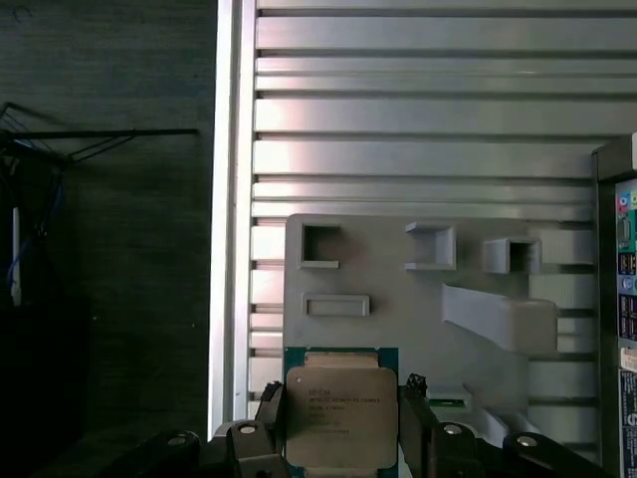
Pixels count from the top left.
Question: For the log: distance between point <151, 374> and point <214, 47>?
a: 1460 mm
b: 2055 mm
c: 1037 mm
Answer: c

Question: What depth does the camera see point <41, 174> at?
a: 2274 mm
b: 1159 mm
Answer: b

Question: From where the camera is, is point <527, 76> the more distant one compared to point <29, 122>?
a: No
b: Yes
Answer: a

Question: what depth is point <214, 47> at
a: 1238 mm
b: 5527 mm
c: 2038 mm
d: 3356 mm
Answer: a

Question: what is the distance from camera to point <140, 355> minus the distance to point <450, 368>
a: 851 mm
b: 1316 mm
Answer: a

